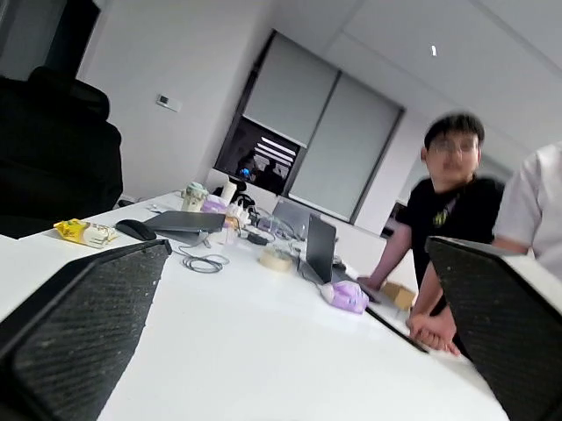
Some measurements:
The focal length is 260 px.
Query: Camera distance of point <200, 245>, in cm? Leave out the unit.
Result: 86.8
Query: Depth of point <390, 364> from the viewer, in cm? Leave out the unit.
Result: 60.3
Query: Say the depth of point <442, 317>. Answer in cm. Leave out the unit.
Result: 81.0
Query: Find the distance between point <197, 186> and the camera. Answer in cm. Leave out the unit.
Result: 114.3
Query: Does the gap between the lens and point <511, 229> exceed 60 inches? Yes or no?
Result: no
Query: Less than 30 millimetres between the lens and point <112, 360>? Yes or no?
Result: no
